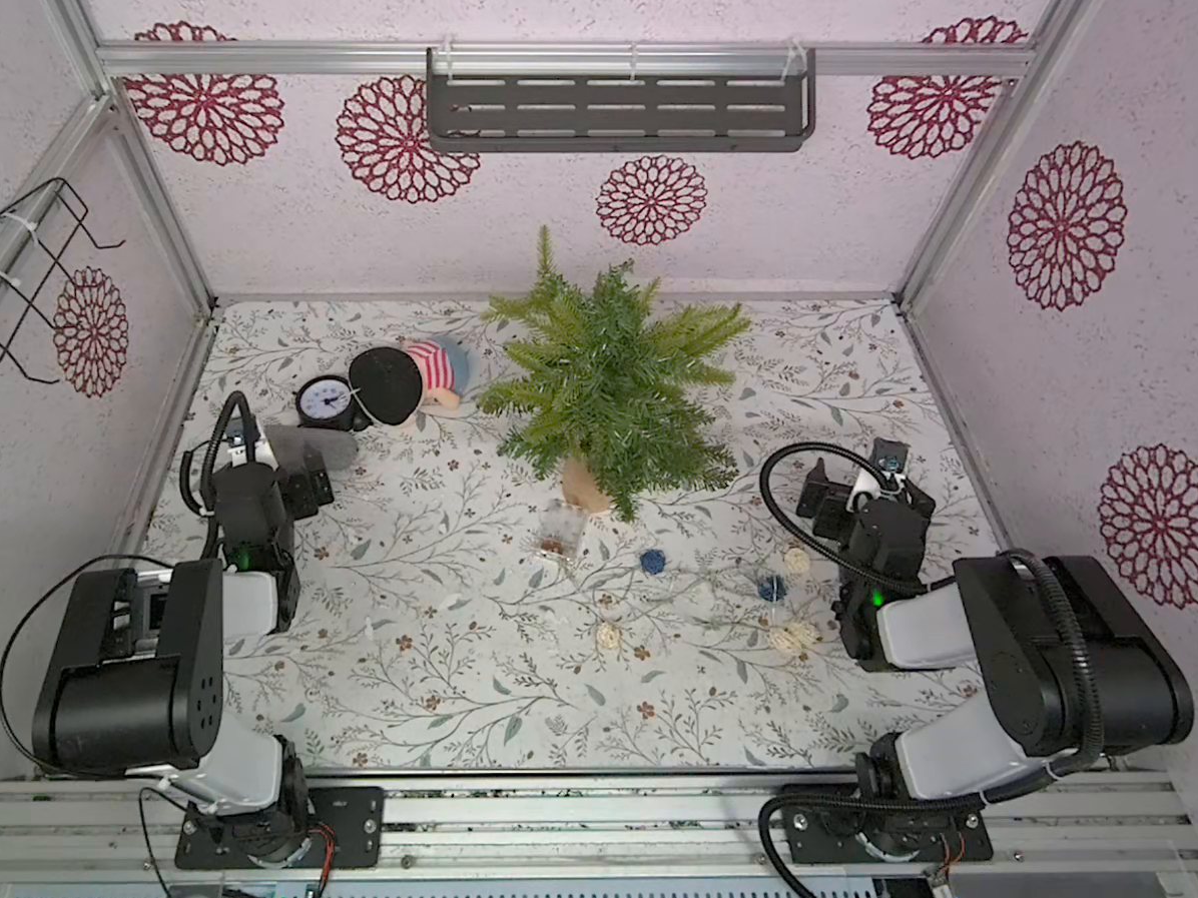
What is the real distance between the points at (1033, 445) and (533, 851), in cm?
80.9
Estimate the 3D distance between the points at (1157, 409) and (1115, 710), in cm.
50.0
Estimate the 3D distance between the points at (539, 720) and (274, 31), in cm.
88.3
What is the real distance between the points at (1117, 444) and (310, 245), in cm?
111.5
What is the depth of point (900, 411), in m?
1.096
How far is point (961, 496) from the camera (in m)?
1.004
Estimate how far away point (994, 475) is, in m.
1.081
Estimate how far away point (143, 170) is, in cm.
104.9
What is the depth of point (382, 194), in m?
1.129
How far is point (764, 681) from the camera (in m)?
0.852
